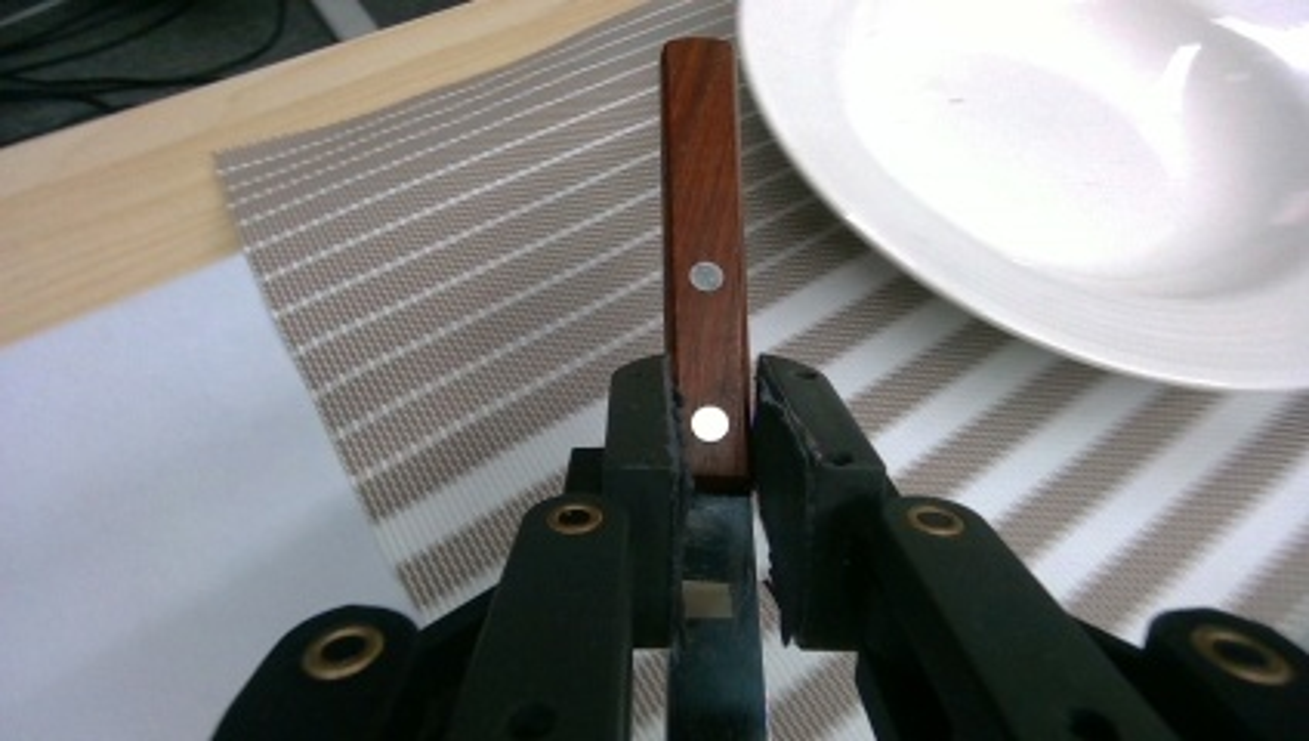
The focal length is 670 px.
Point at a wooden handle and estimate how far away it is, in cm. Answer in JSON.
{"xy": [705, 334], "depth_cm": 9.8}
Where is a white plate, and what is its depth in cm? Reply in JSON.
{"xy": [1057, 146], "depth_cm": 21.5}
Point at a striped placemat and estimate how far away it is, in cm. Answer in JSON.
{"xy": [449, 220], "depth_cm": 19.0}
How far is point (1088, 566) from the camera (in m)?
0.16
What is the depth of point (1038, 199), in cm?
20.4
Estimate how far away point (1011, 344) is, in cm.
18.8
